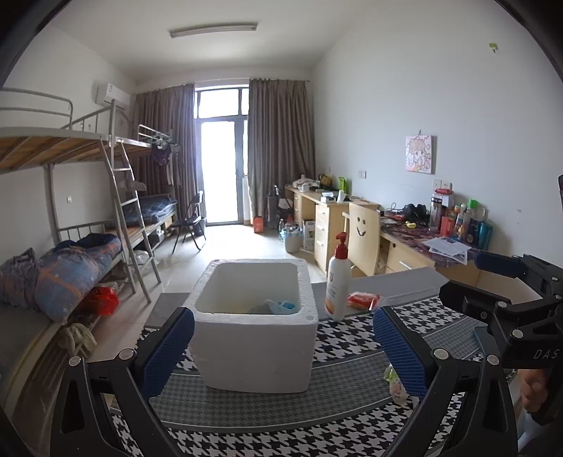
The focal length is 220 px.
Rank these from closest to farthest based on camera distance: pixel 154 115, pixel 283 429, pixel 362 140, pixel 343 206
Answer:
pixel 283 429 → pixel 343 206 → pixel 362 140 → pixel 154 115

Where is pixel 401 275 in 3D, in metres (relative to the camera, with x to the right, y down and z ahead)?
(0.394, 0.102, 0.644)

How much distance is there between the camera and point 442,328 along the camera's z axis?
386 millimetres

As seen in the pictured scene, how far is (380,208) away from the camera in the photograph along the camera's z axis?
1955mm

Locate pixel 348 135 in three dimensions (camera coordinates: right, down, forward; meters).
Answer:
(0.826, -1.371, 2.397)

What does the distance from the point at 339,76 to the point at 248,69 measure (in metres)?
1.734

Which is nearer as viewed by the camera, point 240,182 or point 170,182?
point 170,182

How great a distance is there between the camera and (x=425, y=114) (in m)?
1.146

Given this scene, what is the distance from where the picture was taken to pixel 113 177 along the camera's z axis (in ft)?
4.080

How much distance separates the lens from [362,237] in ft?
4.278

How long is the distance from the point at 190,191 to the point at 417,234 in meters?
3.447

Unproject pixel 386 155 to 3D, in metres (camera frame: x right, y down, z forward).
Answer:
(0.976, -0.837, 1.754)

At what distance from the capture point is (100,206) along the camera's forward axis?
2261 mm

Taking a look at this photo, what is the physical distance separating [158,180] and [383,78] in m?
3.653

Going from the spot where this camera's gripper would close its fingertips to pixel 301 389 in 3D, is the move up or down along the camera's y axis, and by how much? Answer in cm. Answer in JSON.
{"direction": "down", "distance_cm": 19.1}

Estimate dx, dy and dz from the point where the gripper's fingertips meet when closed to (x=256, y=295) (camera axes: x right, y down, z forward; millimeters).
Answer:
(-49, 59, 261)

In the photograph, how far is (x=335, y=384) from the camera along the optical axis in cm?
30.0

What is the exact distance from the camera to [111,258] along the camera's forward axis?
1337 mm

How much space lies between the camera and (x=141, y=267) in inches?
63.92

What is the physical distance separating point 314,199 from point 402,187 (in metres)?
0.923

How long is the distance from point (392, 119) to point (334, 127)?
4.363 feet

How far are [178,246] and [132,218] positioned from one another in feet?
2.708

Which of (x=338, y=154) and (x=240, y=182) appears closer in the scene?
(x=338, y=154)

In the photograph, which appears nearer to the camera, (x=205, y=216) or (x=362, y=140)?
(x=362, y=140)

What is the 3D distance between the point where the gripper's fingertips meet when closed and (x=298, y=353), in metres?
0.156

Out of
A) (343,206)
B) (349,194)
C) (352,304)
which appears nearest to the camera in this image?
(352,304)

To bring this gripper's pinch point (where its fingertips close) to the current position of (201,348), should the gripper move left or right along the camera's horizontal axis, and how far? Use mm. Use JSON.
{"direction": "left", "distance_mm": 108}
